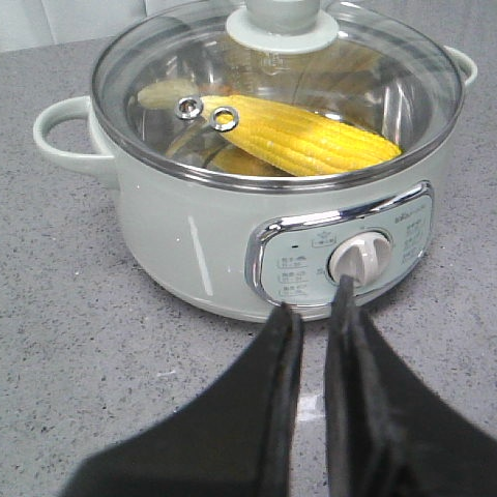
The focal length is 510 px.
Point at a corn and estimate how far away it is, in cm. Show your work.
Pixel: (305, 144)
Endpoints: (285, 170), (306, 111)
Size in pixels = sqrt((306 - 285)^2 + (170 - 111)^2) = 63 px
True size ≈ 4.6 cm
Distance = focal length * true size / size in pixels = 510 * 4.6 / 63 = 37.2 cm
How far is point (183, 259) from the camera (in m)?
0.303
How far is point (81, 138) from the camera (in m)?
0.503
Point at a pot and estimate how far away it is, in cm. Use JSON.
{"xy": [236, 243], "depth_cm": 27.9}
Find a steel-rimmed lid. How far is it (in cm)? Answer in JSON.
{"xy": [191, 72], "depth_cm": 40.3}
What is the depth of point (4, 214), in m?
0.422
